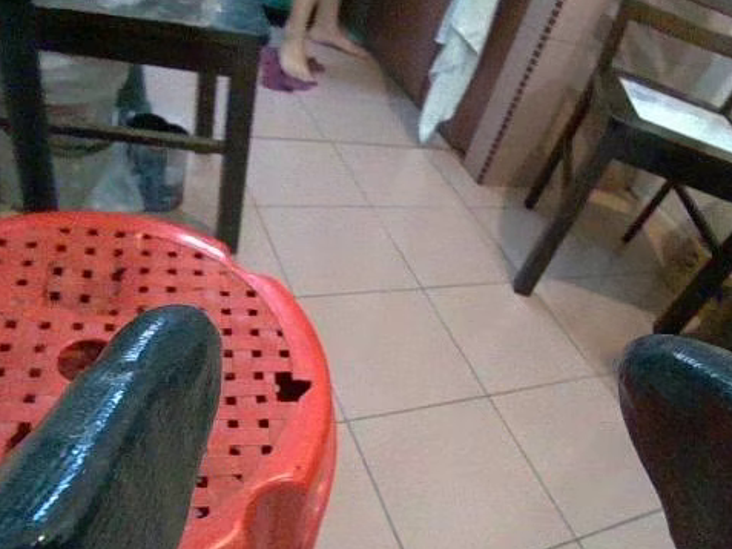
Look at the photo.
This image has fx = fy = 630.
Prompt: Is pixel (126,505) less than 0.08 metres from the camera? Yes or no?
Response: Yes.

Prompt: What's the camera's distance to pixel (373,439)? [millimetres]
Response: Around 924 millimetres.

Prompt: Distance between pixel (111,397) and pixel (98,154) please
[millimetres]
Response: Around 1050 millimetres.

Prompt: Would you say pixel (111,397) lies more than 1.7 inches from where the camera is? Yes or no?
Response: Yes.

